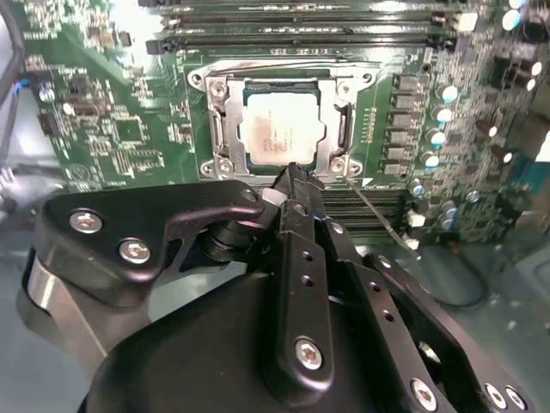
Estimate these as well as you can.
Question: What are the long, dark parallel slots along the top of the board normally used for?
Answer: They normally hold memory modules for the computer.

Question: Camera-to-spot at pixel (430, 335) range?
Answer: 0.096 metres

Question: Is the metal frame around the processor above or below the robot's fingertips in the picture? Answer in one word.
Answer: Above

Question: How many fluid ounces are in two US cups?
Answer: Two US cups hold 16 US fluid ounces.

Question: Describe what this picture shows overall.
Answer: A black robotic hand with jointed, screwed-together fingers reaches toward a computer motherboard. The green board has a square processor in a metal frame near its middle, with dark slots and many small components around it. The surface around the board looks grey and blurry.

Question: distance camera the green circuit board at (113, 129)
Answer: 0.205 metres

